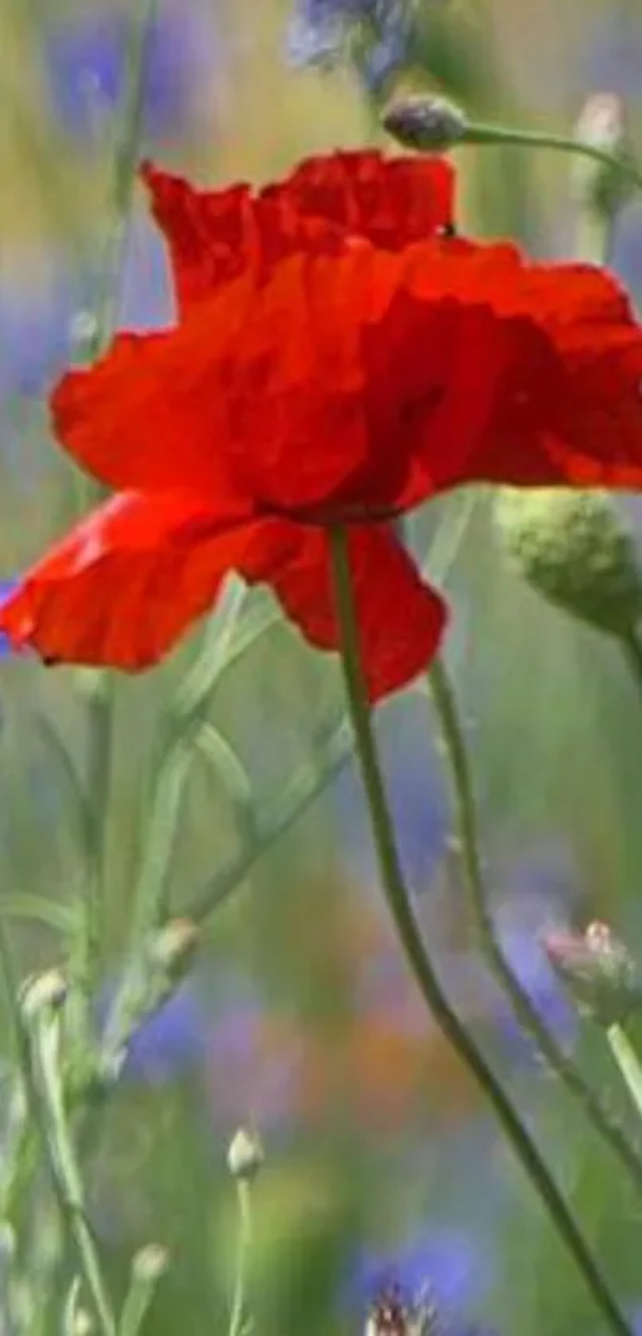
Prompt: I need the width of the unopened bud at x=609, y=140.
Response: 8 mm

Prompt: Tell me the width of the green seed pod at x=426, y=123 in the real world.
Response: 8 mm

Prompt: How long is the green seed pod at x=426, y=123, as best you can tell?
Response: 12 mm

